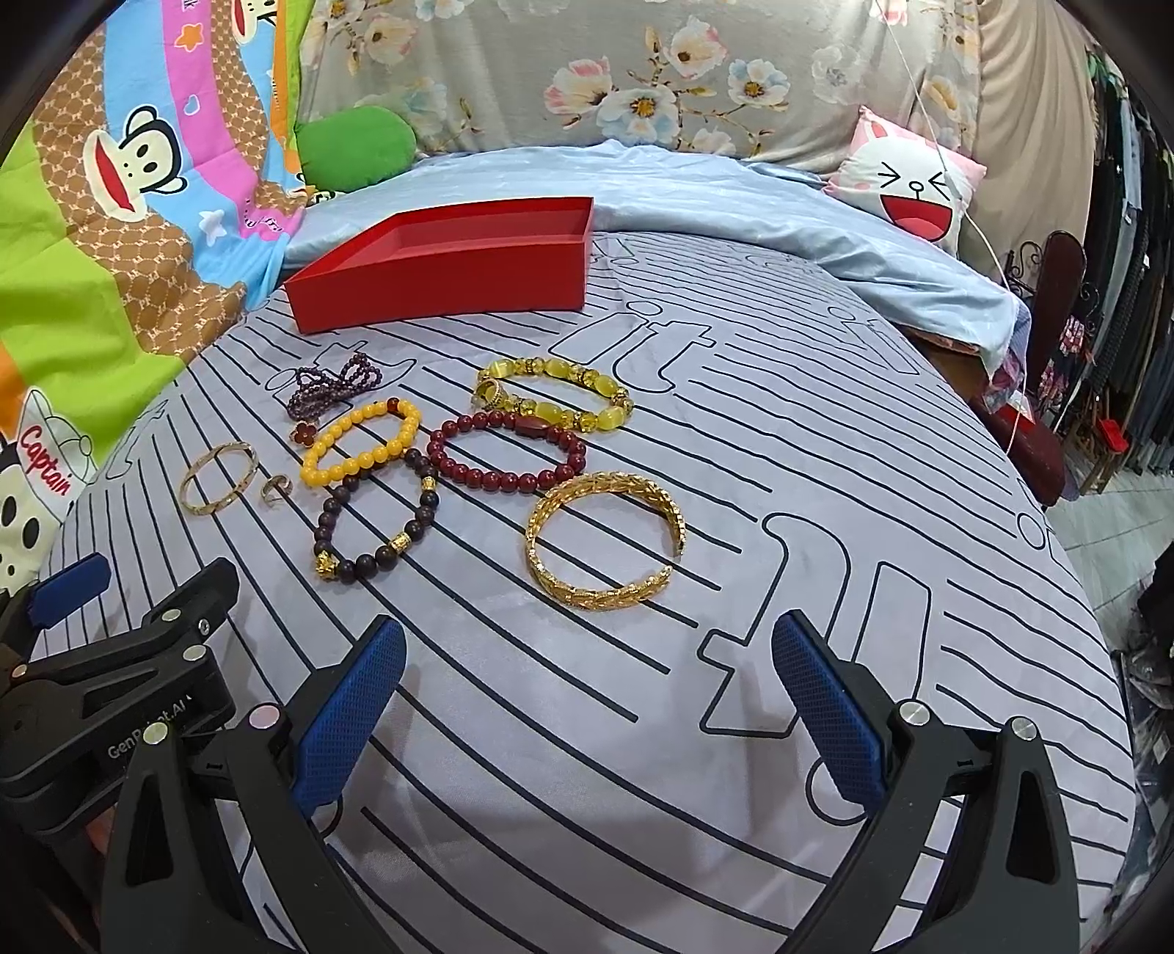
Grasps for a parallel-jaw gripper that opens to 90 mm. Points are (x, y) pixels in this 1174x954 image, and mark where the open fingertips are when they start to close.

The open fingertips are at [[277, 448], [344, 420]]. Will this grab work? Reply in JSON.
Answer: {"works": false, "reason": "slips"}

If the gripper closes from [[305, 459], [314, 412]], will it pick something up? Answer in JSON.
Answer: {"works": true}

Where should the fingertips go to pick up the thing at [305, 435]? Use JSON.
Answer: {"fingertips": [[281, 462], [332, 415]]}

